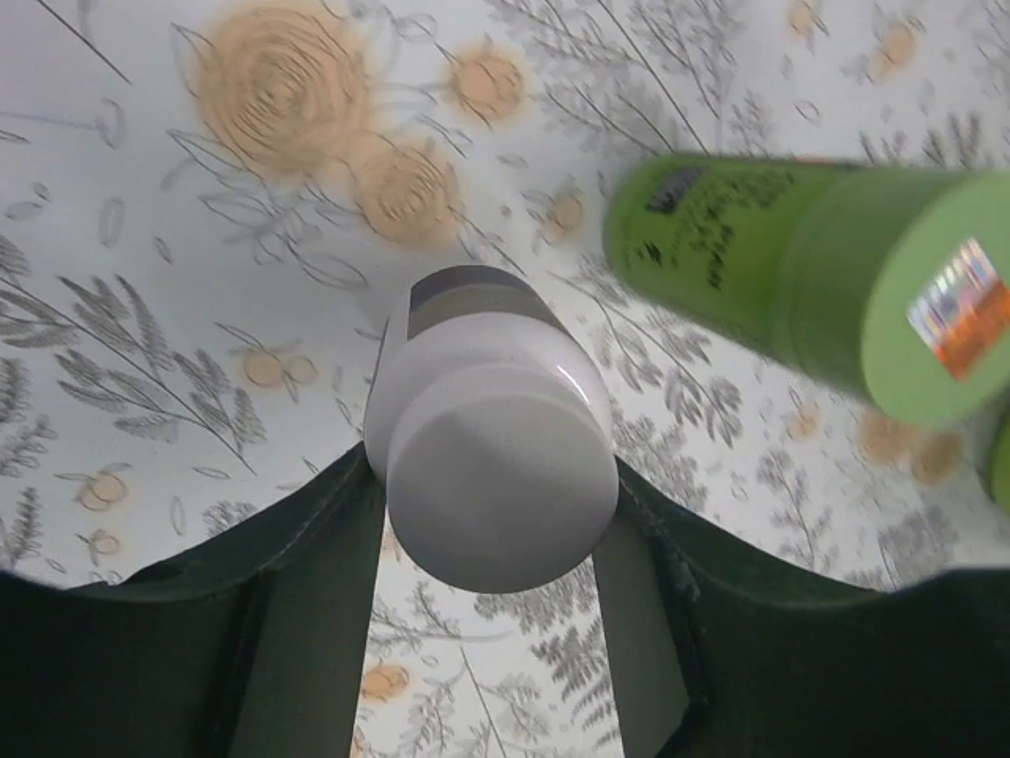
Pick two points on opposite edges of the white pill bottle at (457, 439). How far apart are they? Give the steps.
Actual span ≈ 4.7 cm
Edge pixels: (374, 470), (603, 386)
Apparent span = √((603 − 374)² + (470 − 386)²) = 244 px
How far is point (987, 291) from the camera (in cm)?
11.4
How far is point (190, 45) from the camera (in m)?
0.153
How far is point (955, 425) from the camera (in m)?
0.290
